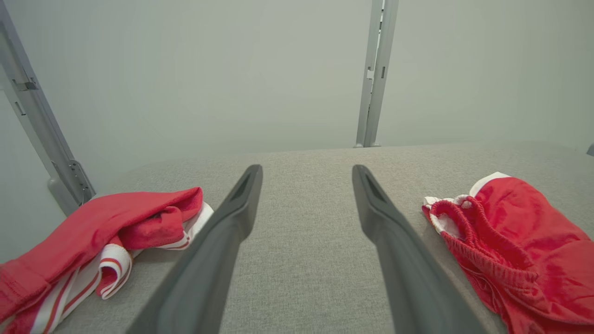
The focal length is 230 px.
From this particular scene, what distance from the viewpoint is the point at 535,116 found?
31.81 inches

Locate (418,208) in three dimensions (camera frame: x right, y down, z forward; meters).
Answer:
(0.168, 0.067, 0.309)

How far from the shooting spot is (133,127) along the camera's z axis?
2.338 ft

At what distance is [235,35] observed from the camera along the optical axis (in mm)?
622

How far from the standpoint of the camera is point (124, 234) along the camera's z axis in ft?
0.740

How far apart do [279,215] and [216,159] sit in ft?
0.730

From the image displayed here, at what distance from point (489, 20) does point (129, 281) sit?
1.024 meters

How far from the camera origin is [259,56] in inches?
25.66

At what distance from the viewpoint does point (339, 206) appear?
314mm

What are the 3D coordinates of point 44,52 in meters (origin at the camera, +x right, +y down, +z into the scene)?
(-0.694, -0.297, 0.583)

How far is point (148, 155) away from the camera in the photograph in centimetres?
75.9

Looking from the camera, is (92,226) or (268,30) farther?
(268,30)

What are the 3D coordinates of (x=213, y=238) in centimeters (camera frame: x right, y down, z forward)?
(-2.5, 2.4, 6.9)

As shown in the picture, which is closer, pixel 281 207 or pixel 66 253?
pixel 66 253

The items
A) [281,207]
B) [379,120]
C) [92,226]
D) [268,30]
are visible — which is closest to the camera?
[92,226]

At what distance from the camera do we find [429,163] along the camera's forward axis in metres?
0.422

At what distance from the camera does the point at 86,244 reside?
0.196 metres

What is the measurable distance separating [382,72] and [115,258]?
76.3 centimetres

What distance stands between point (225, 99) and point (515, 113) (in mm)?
1029

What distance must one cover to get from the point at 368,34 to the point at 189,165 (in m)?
0.600

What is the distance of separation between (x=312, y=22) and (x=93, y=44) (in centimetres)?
60.2

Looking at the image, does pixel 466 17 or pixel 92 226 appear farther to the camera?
pixel 466 17

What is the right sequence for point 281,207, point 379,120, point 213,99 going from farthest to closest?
point 379,120 > point 213,99 > point 281,207
